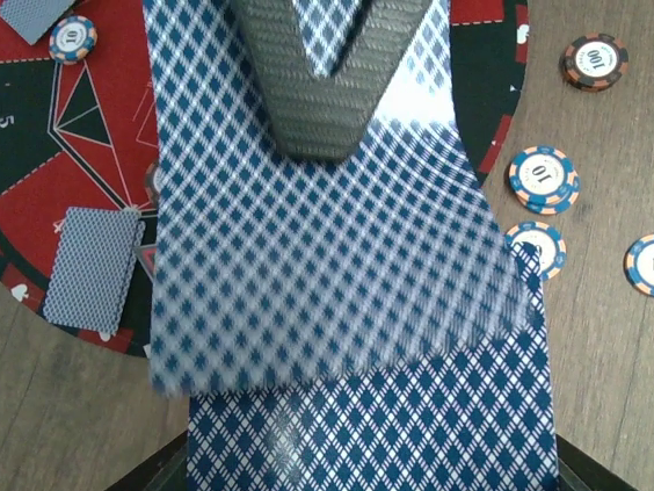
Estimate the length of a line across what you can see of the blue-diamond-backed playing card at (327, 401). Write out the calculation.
Actual size ≈ 5.8 cm
Endpoints: (191, 401), (551, 401)
Size in the image = 551 - 191 = 360 px
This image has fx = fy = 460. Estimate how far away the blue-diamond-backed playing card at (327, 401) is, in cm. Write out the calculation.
Distance from the camera = focal length × actual size / size in the image = 460 × 5.8 / 360 = 7.4 cm
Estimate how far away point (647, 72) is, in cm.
30.1
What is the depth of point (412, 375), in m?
0.075
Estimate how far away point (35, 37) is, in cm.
37.6
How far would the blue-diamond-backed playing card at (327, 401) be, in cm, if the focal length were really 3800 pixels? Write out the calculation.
Distance from the camera = focal length × actual size / size in the image = 3800 × 5.8 / 360 = 61.2 cm
